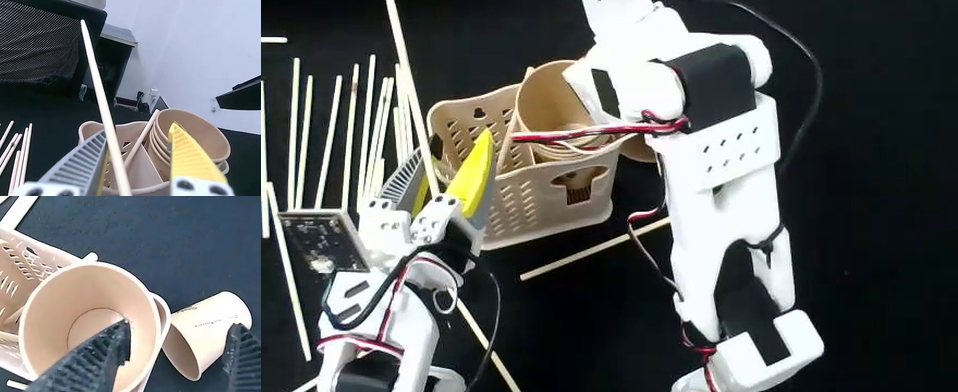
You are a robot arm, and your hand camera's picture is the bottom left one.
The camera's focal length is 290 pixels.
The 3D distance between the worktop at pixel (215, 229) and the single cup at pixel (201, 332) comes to 16.5 centimeters.
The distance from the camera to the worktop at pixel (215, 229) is 37.4 centimeters.
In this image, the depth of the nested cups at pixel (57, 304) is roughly 19.2 centimeters.
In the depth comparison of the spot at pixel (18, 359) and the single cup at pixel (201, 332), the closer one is the spot at pixel (18, 359).
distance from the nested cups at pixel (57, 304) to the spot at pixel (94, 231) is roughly 18.3 centimeters
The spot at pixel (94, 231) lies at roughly 35.5 centimeters from the camera.
